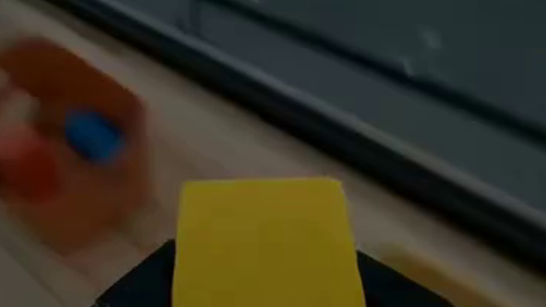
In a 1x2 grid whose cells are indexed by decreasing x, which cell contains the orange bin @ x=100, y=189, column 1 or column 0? column 1
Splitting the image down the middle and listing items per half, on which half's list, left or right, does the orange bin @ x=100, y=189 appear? left
